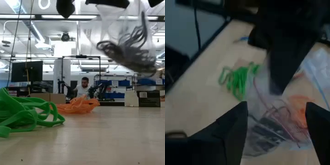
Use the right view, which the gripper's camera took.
range to the spot at pixel (176,110):
37.3 cm
the spot at pixel (232,128) range from camera:
7.0 cm
sensor-to-spot at pixel (296,73) distance:
46.2 cm
depth to the spot at pixel (226,106):
38.7 cm
the spot at pixel (172,81) depth from viewpoint:
40.7 cm
sensor-to-spot at pixel (182,74) distance:
44.5 cm
